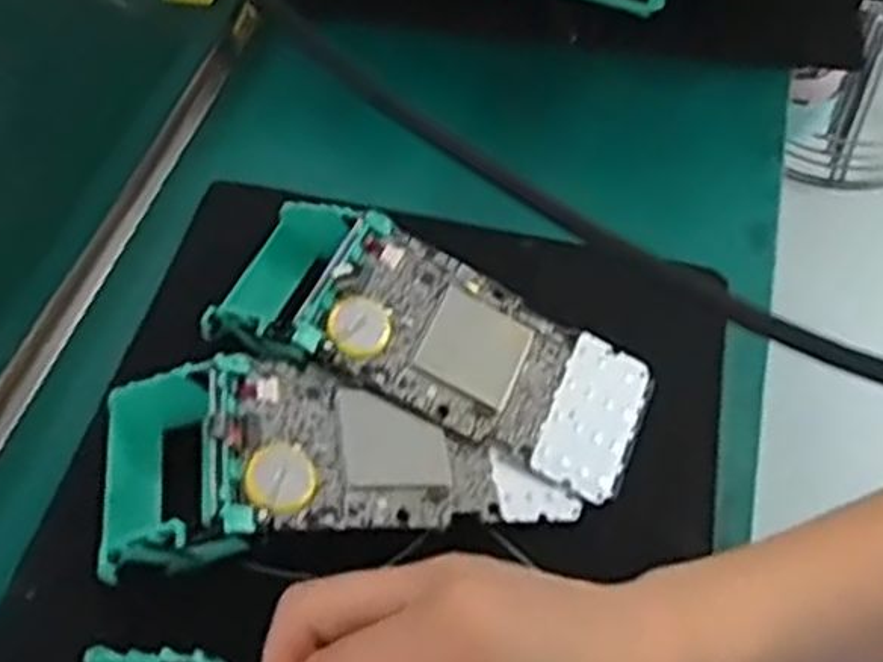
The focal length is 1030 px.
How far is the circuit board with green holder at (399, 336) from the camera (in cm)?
41.7
